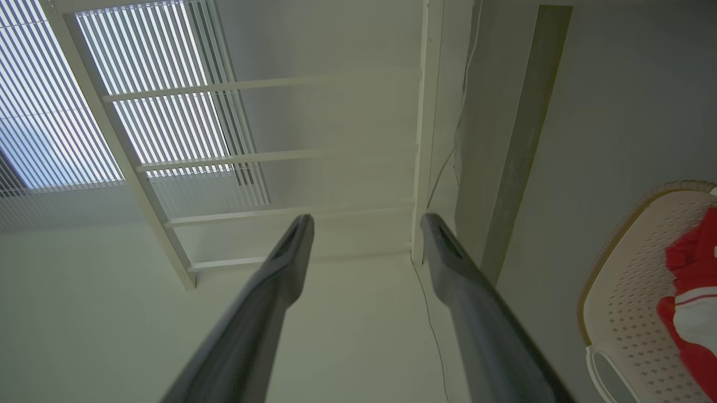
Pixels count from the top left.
The real-world distance between the spot at column 261, row 157 and the spot at column 84, row 232 is approximately 96.9 centimetres.
The camera sees the spot at column 566, row 184 at a depth of 58.0 centimetres.
The scene depth at the spot at column 525, row 248 is 74.9 centimetres.
